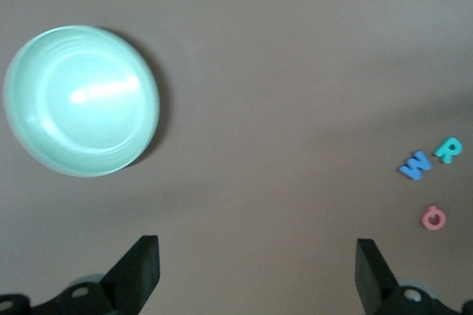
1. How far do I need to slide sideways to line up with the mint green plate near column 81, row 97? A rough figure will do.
It's 0.26m left.
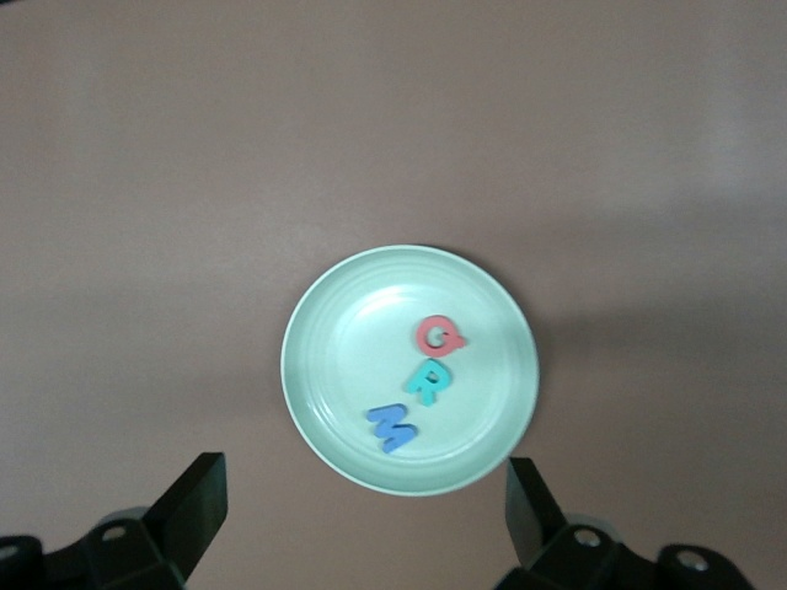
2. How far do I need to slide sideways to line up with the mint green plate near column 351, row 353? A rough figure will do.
It's 0.03m left.
